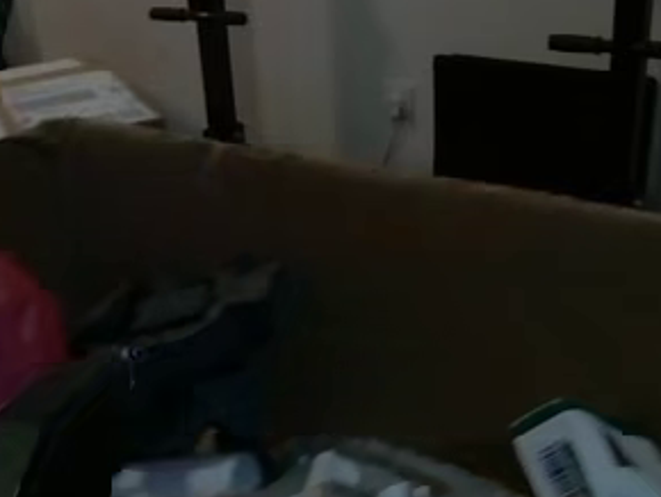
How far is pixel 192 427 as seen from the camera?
404 mm

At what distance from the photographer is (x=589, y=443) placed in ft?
0.989

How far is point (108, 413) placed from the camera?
0.317 ft

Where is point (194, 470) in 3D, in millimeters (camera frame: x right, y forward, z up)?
(-55, 371, -88)

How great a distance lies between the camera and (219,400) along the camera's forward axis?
40.4 cm

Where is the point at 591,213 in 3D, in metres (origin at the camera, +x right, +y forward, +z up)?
(0.093, 0.337, 0.013)

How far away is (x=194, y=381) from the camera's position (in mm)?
386

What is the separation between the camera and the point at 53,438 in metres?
0.084

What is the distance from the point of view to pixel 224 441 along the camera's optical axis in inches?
16.15

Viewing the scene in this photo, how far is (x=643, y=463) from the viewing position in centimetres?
30.9

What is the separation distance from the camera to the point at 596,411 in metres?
0.360
